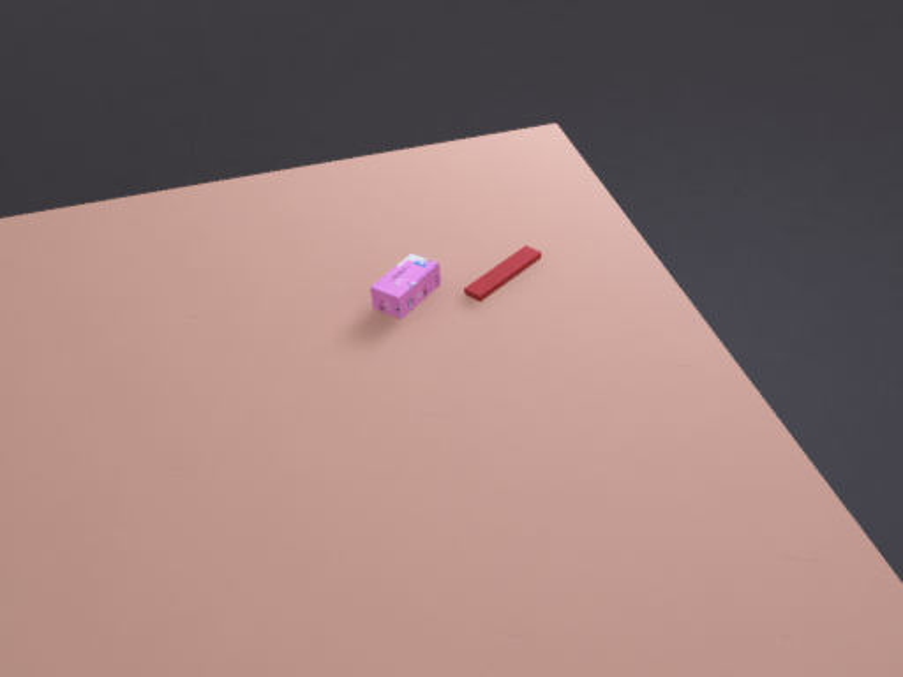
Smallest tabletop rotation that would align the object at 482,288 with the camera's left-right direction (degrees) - 47°
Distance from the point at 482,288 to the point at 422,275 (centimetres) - 6.8 cm
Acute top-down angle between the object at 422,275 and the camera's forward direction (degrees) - 38°
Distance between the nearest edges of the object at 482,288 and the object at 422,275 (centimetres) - 3.4 cm
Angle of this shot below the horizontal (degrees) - 39°
